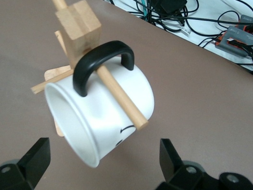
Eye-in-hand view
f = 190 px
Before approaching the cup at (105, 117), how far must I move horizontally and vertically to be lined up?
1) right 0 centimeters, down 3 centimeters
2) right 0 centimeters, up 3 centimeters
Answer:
2)
